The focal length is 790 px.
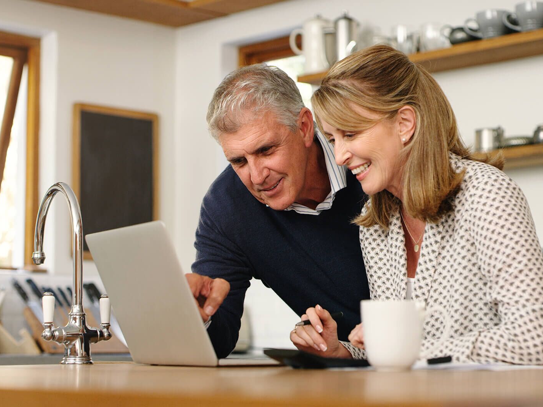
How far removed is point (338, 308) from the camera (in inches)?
79.9

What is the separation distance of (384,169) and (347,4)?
2582 millimetres

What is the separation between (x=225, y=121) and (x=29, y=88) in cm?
269

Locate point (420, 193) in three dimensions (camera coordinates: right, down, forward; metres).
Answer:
(0.29, -0.02, 1.54)

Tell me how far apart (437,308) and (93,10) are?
3542 millimetres

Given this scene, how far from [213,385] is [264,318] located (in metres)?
3.32

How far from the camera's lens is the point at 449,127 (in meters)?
1.64

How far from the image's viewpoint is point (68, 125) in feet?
13.7

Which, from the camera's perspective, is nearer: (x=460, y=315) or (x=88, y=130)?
(x=460, y=315)

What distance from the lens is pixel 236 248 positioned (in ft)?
6.89

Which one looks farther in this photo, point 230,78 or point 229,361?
point 230,78

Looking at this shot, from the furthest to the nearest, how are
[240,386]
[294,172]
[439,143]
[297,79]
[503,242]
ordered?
[297,79] > [294,172] > [439,143] > [503,242] > [240,386]

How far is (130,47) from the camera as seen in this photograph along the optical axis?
14.6ft

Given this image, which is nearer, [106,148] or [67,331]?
[67,331]

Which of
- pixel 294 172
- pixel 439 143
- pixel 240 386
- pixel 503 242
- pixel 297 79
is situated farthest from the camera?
pixel 297 79

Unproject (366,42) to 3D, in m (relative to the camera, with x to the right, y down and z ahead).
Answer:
(0.46, -0.77, 3.77)

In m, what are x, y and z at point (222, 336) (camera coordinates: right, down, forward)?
(-0.11, 0.31, 1.85)

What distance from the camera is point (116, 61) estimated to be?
173 inches

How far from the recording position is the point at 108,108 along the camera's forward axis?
170 inches

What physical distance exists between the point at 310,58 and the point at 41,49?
58.3 inches

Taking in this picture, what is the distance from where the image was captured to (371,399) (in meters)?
0.70

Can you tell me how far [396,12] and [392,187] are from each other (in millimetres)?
2353

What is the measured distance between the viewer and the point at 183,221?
4571 millimetres
